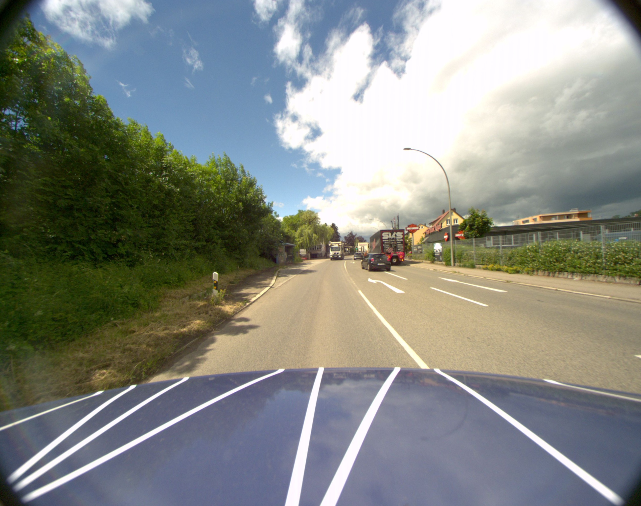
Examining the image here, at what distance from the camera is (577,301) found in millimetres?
6884

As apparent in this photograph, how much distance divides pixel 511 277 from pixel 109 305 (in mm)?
15883

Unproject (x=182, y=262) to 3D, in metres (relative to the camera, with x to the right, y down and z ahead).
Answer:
(-6.22, 0.31, 10.02)

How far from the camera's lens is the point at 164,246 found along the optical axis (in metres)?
9.28

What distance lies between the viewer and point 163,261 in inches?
376

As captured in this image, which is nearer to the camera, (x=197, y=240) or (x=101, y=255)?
(x=101, y=255)

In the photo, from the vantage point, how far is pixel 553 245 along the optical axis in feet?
34.6

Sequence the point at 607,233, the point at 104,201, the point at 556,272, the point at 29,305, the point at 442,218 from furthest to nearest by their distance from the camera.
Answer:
the point at 442,218 > the point at 556,272 > the point at 607,233 > the point at 104,201 > the point at 29,305

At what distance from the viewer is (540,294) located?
8.02m

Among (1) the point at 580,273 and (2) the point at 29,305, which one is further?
(1) the point at 580,273

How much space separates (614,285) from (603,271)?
24.9 inches

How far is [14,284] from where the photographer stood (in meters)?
4.38

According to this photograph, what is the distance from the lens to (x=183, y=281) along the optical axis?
8.50m

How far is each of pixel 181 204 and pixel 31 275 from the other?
619 centimetres

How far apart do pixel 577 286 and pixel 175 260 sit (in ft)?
52.9

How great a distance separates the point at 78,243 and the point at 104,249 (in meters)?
1.05

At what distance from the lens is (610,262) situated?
8291 mm

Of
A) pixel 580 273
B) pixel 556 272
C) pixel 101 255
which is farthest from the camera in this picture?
pixel 556 272

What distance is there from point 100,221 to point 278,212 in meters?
24.6

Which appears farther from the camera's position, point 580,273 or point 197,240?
point 197,240

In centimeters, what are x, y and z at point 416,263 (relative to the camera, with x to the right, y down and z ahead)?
(1105, 87, 2618)

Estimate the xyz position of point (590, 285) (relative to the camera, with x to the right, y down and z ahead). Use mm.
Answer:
(10225, 1154, 8574)

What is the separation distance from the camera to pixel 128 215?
284 inches
